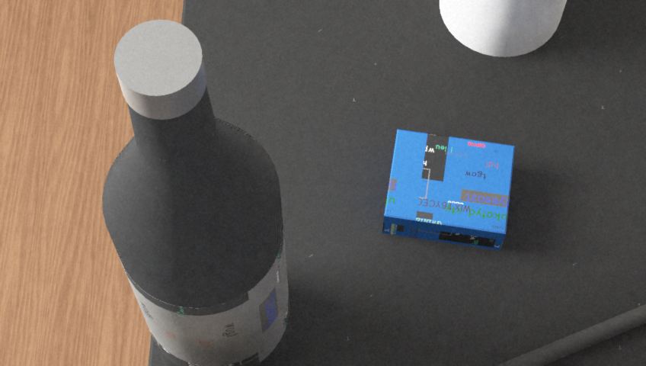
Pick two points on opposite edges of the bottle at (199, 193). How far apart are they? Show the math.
True span: about 7.5 cm
Endpoints: (102, 201), (279, 188)
Span in pixels = sqrt((279 - 102)^2 + (201 - 188)^2) = 177 px
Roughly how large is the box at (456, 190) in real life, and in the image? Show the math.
True span: about 6.8 cm
Endpoints: (389, 181), (509, 198)
Span in pixels = sqrt((509 - 389)^2 + (198 - 181)^2) = 121 px
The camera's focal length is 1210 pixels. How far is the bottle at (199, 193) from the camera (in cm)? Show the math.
Distance = focal length * true span / span in pixels = 1210 * 7.5 / 177 = 51.3 cm
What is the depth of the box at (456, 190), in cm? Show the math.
Distance = focal length * true span / span in pixels = 1210 * 6.8 / 121 = 68.0 cm
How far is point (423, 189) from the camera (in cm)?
69.2
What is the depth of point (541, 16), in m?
0.72
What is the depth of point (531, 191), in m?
0.72
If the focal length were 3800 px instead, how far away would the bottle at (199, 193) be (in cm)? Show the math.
Distance = focal length * true span / span in pixels = 3800 * 7.5 / 177 = 161.0 cm
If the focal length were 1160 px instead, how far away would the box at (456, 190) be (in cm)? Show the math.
Distance = focal length * true span / span in pixels = 1160 * 6.8 / 121 = 65.2 cm
